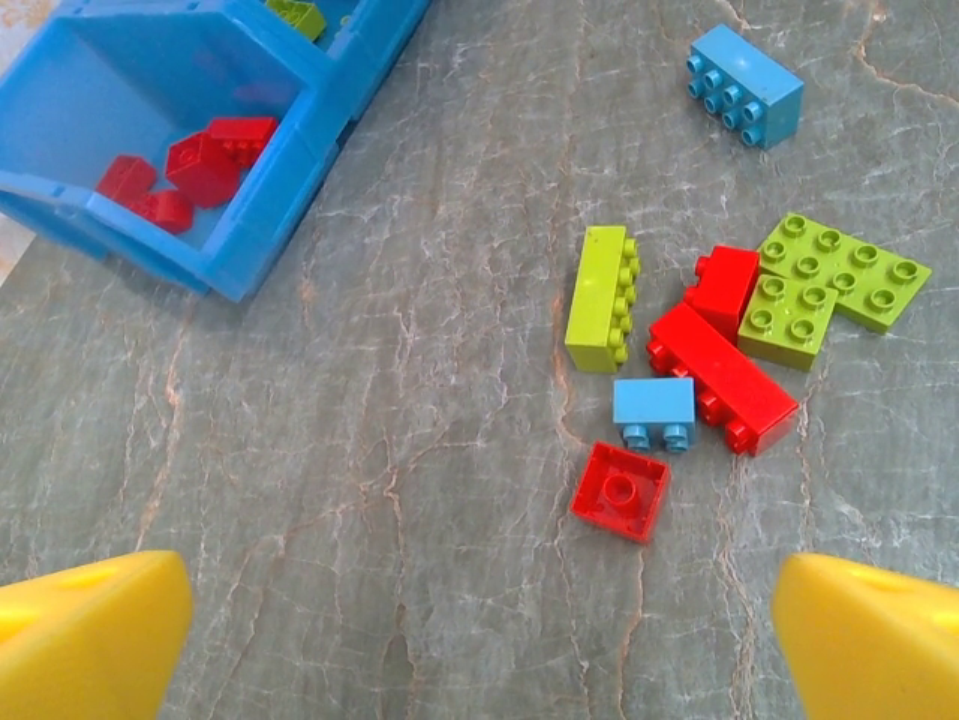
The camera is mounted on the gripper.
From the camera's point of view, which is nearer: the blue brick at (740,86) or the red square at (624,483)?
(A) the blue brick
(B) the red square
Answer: (B)
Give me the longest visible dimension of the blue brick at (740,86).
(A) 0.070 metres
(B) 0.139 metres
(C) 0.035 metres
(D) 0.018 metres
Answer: (A)
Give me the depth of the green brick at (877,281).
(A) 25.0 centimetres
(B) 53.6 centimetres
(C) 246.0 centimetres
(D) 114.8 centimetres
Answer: (A)
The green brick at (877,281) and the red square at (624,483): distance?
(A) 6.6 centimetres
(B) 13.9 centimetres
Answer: (B)
